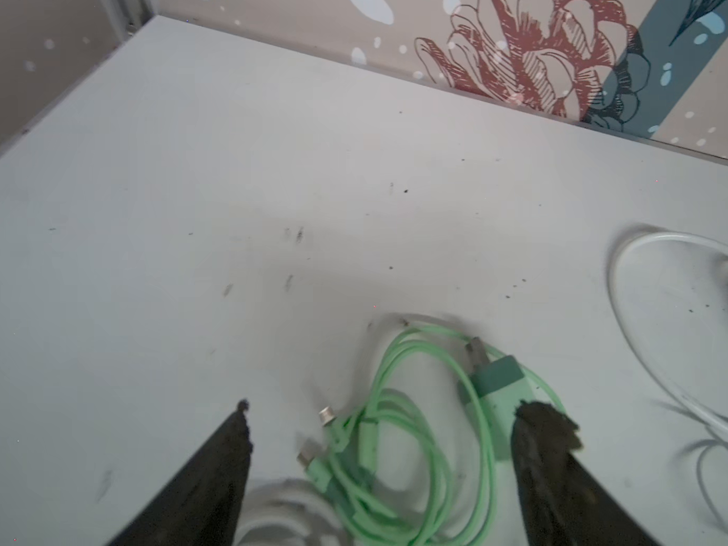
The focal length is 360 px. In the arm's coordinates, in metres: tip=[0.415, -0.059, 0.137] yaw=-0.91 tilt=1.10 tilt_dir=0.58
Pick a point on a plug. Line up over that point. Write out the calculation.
Plug: pixel (497, 378)
Spot straight below the gripper: (340, 462)
Offset right in the image ≈ 0.081 m
Offset up in the image ≈ 0.034 m
Image right, in the arm's axes = (cos(yaw), sin(yaw)) = (cos(-0.91), sin(-0.91)) = (0.614, -0.790)
Image up, in the arm's axes = (-sin(yaw), cos(yaw)) = (0.790, 0.614)
Move = offset right × image right + offset up × image up = 0.081 × (0.614, -0.790) + 0.034 × (0.790, 0.614) = (0.077, -0.043) m
Goal = tip + move = (0.415, -0.059) + (0.077, -0.043) = (0.492, -0.102) m
Distance to move = √(0.077² + (-0.043)²) = 0.088 m
Lined up before the move (within 0.02 m)? 0.088 ≥ 0.02, so no
